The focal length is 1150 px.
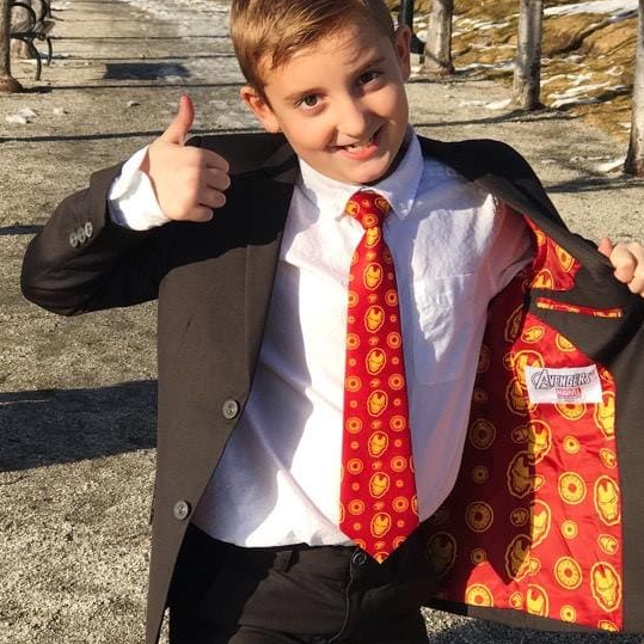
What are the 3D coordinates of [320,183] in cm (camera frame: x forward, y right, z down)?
(213, 0, -26)

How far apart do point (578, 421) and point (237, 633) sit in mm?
813

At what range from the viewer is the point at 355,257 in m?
2.10

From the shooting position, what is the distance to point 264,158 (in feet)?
7.08

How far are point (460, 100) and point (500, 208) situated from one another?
15600 millimetres

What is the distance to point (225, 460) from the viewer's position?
2132 mm

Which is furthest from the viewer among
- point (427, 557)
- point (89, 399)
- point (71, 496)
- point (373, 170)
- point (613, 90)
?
point (613, 90)

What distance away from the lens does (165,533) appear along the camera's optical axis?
204 centimetres

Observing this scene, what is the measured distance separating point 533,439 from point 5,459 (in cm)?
351

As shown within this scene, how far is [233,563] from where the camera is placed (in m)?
2.12

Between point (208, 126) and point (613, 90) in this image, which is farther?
point (613, 90)

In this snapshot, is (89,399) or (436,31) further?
(436,31)

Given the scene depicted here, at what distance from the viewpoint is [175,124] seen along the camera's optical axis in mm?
1988

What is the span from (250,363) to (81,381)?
4421 millimetres

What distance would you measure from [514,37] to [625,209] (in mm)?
15884

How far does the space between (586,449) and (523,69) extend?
1424 cm

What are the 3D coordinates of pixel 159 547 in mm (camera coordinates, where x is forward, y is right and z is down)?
(2047, -288, 400)

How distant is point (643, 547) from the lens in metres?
2.27

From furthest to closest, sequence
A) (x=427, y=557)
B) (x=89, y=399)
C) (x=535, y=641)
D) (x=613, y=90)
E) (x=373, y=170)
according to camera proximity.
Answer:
(x=613, y=90), (x=89, y=399), (x=535, y=641), (x=427, y=557), (x=373, y=170)

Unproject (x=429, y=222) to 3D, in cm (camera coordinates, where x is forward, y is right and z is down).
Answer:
(222, 21, -19)

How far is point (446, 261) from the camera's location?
7.25 feet

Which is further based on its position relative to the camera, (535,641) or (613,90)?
(613,90)

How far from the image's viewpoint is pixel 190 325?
2028mm
